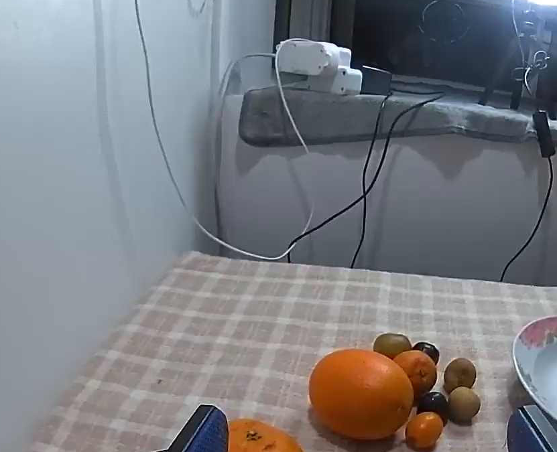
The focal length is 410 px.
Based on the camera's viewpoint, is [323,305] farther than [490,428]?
Yes

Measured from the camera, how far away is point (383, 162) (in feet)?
1.927

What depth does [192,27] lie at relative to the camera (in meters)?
0.508

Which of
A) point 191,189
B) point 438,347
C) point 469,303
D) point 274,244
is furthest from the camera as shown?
point 274,244

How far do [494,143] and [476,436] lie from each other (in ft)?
1.427

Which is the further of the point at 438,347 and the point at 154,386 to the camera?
the point at 438,347

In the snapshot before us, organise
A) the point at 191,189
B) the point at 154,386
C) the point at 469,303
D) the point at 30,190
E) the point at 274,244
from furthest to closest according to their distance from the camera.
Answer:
the point at 274,244, the point at 191,189, the point at 469,303, the point at 154,386, the point at 30,190

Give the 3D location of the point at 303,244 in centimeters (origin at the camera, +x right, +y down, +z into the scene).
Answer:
(4.0, 2.9, 66.8)

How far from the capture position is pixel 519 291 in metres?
0.428

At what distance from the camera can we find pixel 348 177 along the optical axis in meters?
0.609

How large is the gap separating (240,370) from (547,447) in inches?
11.32

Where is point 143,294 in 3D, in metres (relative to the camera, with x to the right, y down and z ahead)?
(-0.158, 0.072, 0.455)

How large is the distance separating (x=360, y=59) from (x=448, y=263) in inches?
35.34

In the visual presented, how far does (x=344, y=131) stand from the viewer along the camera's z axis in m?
0.578

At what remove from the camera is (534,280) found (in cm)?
58.9

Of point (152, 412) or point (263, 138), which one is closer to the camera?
point (152, 412)

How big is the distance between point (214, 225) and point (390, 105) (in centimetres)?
32.9

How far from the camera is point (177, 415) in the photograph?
11.26 inches

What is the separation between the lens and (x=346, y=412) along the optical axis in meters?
0.241

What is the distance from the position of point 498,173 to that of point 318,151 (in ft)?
0.883

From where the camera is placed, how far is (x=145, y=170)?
45.4 centimetres

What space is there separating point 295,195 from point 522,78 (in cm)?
40.4

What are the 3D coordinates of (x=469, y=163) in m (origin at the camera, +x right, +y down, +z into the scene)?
(0.272, -0.100, 0.554)
